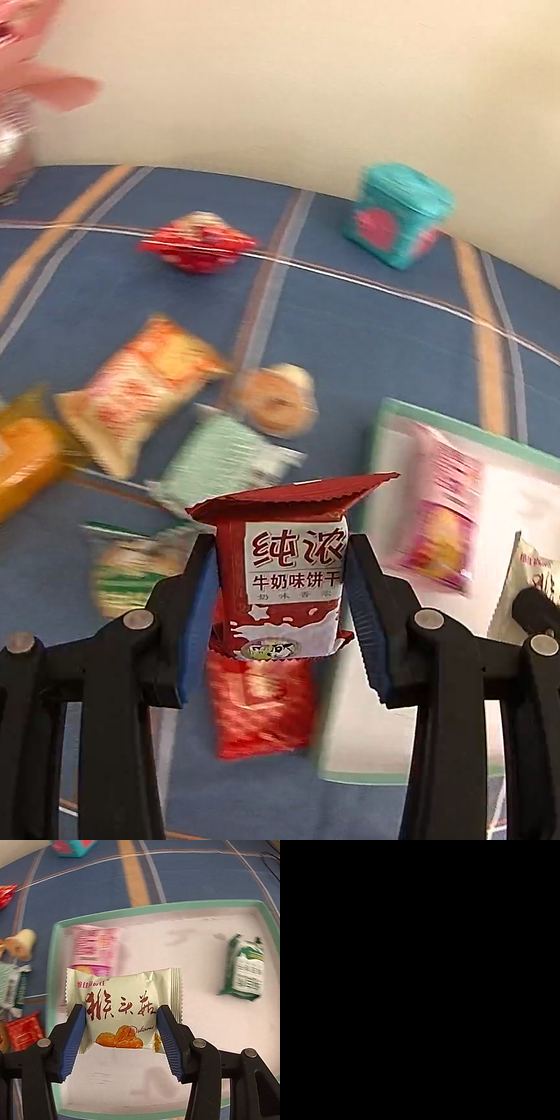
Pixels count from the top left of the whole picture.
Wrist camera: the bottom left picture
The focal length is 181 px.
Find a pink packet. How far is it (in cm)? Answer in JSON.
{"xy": [95, 948], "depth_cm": 18.7}
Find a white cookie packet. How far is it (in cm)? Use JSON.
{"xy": [123, 1004], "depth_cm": 11.5}
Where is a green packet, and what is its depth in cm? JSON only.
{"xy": [244, 968], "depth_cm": 15.8}
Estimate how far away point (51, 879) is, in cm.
29.7
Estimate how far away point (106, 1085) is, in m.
0.161
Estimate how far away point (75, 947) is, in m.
0.191
